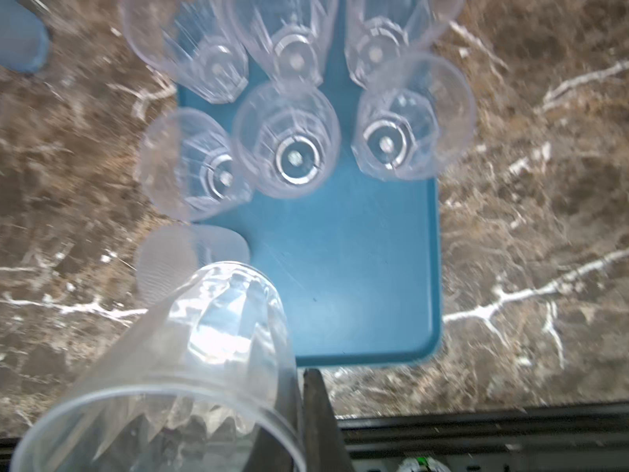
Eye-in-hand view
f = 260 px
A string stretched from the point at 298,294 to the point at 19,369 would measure 404 millimeters.
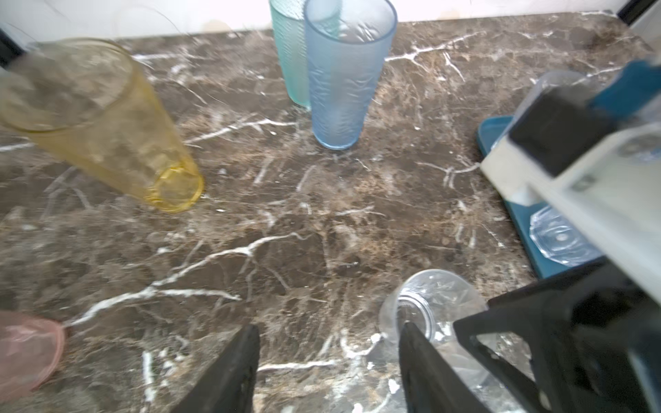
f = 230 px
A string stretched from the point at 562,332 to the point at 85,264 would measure 377 millimeters.
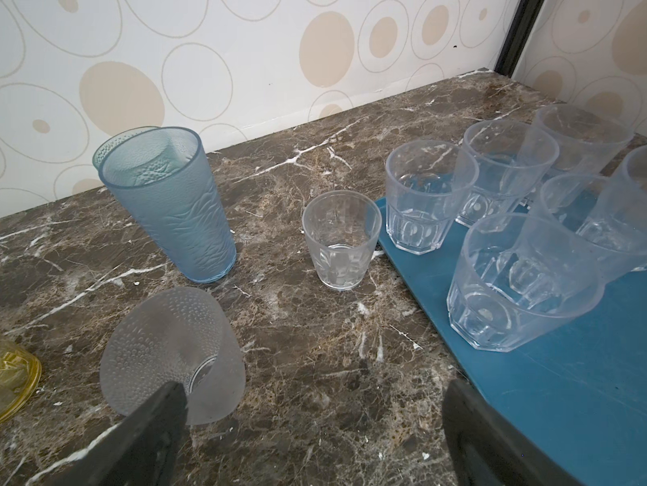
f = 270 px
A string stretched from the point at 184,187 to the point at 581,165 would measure 387 millimeters.
